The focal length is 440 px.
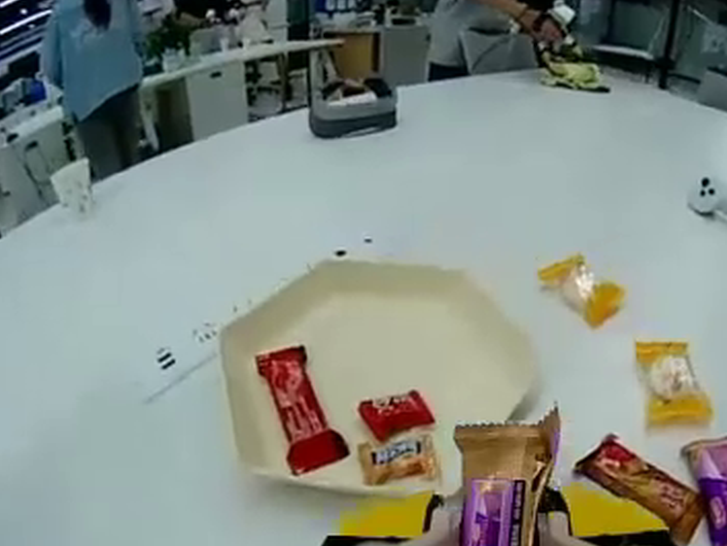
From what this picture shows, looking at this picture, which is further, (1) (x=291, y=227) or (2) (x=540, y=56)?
(2) (x=540, y=56)

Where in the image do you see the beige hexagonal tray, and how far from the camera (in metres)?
(336,330), 0.334 metres

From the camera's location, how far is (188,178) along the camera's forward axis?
0.67 m

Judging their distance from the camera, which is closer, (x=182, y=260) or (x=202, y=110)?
(x=182, y=260)

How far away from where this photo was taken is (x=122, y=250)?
49.2 cm

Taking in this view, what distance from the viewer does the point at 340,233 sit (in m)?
0.47

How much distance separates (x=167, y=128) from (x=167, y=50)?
0.53 meters

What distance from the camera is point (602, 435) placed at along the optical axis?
0.23 m

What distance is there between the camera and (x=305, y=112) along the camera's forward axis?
944mm

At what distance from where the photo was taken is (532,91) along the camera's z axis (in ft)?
3.60

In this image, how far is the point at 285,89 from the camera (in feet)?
13.73

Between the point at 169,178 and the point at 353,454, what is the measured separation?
603 millimetres

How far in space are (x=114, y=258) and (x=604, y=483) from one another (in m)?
0.54

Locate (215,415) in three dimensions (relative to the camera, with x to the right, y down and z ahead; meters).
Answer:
(-0.109, 0.096, 0.284)

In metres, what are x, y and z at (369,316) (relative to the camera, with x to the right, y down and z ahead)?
(0.005, 0.034, 0.345)

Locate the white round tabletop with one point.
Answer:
[62, 460]

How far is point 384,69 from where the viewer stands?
4.24 meters

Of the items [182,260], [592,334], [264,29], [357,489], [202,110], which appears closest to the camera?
[357,489]

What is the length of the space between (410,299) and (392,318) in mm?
22
